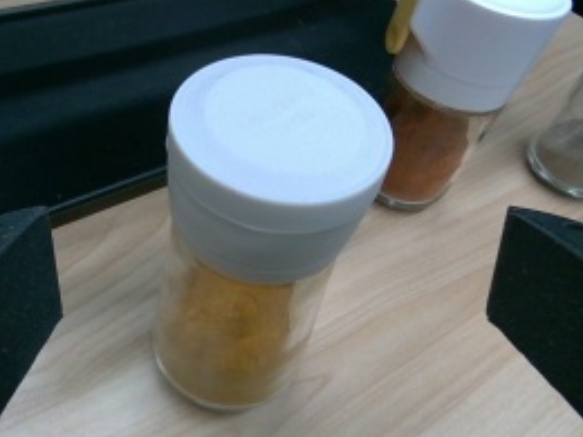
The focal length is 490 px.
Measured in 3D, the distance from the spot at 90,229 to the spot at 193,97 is 16 cm.
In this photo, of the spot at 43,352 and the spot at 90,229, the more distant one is the spot at 90,229.
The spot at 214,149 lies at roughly 11 cm from the camera.
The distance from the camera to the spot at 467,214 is 32 cm.
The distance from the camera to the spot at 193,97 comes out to 12 cm.
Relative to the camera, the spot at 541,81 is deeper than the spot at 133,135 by 16 cm.
